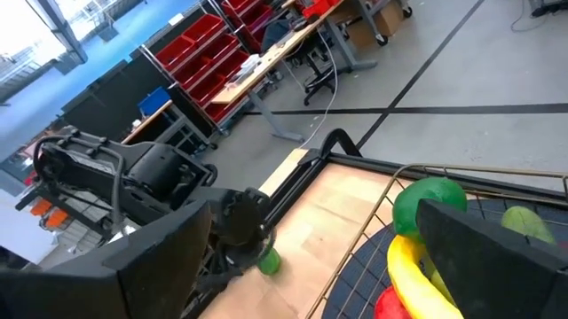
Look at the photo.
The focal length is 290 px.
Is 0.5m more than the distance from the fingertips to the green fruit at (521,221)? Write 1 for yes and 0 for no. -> 1
